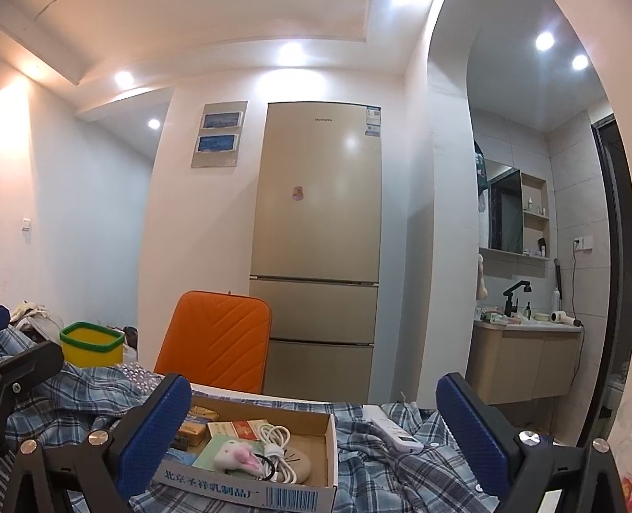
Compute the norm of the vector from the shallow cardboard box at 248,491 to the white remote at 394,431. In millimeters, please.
234 millimeters
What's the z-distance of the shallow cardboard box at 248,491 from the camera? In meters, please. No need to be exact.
0.21 meters
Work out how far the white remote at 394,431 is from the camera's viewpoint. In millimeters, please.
355 millimeters
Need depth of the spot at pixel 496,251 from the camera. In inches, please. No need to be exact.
63 inches
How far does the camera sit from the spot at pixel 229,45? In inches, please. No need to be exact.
63 inches
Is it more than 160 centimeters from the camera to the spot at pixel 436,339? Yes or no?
No
